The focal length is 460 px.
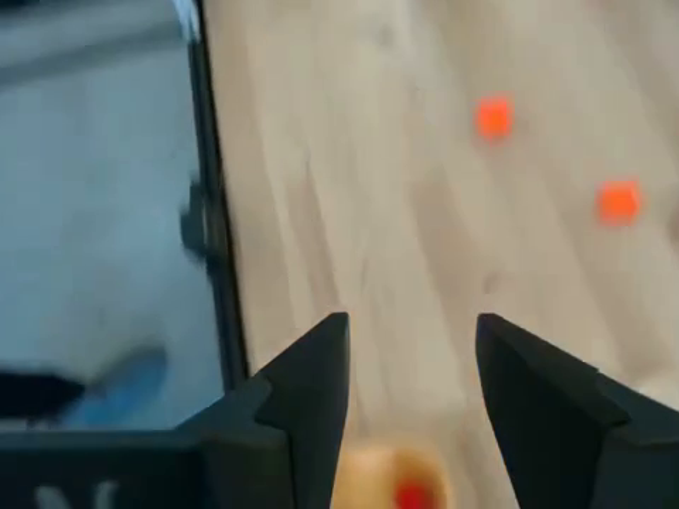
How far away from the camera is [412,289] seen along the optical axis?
45.3 centimetres

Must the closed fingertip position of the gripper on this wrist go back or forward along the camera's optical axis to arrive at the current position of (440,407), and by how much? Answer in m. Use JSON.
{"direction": "forward", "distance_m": 0.302}

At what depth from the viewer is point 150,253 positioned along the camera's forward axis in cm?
155.6

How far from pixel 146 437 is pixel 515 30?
24.52 inches

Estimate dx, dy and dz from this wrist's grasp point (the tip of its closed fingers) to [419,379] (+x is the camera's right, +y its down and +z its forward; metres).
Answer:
(0.055, 0.098, 0.315)

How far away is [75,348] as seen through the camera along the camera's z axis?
1.49 m

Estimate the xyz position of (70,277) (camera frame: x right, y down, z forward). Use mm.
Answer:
(-880, 77, 1580)

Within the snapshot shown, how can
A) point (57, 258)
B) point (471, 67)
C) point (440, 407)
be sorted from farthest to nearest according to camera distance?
point (57, 258) → point (471, 67) → point (440, 407)

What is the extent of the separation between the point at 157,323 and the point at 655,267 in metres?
1.37

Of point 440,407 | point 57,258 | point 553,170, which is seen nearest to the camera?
point 440,407

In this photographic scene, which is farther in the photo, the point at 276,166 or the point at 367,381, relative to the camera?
the point at 276,166

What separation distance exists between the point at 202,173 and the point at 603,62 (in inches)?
18.91

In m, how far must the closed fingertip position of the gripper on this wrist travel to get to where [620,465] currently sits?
0.06

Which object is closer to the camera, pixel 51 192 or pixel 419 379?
pixel 419 379

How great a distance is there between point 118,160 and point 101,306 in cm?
53.8

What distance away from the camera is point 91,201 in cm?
167.2

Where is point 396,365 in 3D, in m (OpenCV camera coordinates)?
(0.055, 0.105, 0.431)

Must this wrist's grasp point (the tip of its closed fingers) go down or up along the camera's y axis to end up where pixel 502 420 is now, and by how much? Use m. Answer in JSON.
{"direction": "down", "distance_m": 0.018}

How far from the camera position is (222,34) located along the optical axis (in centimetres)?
62.0

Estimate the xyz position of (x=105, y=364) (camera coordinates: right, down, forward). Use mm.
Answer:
(-702, 331, 1446)

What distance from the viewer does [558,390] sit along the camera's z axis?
0.07 metres

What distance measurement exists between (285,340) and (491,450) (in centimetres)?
21.6

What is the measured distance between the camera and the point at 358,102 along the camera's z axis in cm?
54.2

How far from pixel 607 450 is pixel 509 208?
435mm

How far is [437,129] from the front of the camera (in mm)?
511

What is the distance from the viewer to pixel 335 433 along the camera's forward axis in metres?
0.08

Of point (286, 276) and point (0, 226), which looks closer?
point (286, 276)
